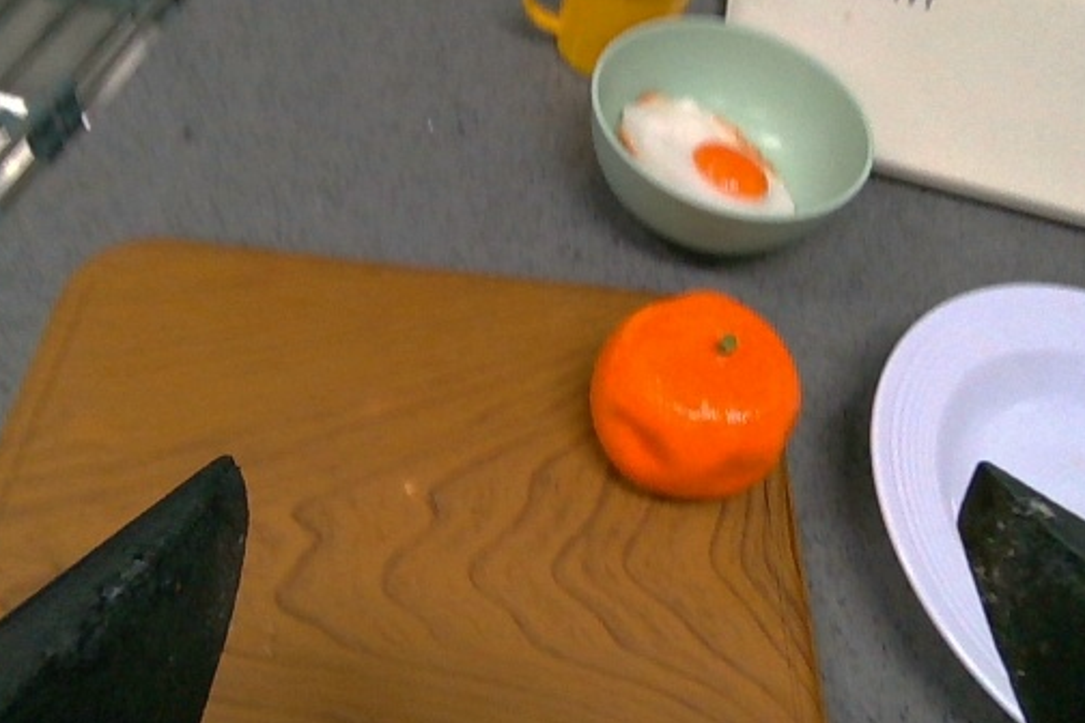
the orange width (real): 75 mm
the orange @ [694, 390] to the plate @ [1079, 452] straight line: 210 mm
the plate depth from viewpoint: 378 mm
the orange camera depth: 293 mm
